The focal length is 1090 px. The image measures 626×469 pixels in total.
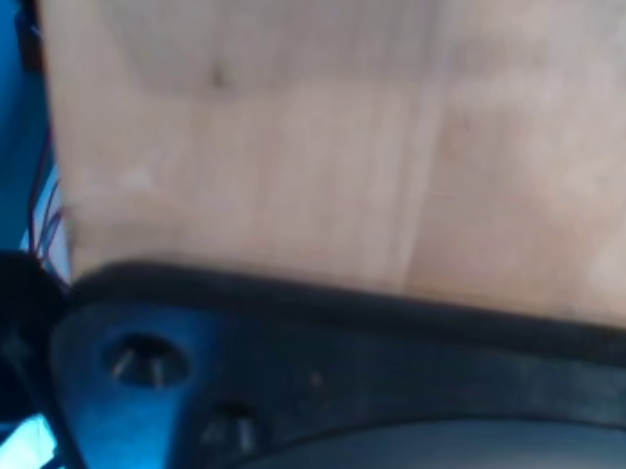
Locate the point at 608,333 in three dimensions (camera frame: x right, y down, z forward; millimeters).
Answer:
(35, 12, 130)

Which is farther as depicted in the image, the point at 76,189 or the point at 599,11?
the point at 76,189

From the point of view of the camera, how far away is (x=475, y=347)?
0.128 m

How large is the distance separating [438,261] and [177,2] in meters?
0.043

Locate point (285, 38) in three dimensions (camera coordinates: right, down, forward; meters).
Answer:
(-0.003, -0.019, 0.104)

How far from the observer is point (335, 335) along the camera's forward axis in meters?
0.129

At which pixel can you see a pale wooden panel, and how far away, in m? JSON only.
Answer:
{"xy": [486, 0], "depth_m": 0.098}

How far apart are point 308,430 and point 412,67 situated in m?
0.058

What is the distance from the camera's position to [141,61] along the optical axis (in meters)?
0.108

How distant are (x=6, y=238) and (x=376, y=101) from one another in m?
0.965

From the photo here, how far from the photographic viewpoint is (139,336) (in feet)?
0.445

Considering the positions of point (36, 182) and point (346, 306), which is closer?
point (346, 306)

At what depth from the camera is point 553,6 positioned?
9.8 centimetres

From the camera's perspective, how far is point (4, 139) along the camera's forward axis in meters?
1.064

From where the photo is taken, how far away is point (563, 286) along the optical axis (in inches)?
4.96

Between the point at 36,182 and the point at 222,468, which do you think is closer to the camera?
the point at 222,468

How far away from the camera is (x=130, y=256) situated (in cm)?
13.0
